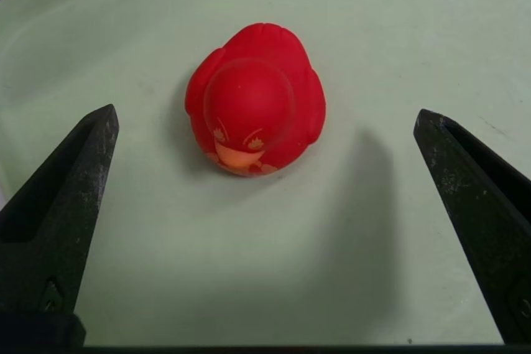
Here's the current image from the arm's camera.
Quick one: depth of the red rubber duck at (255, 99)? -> approx. 4.2 inches
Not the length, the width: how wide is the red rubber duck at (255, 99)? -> approx. 1.7 inches
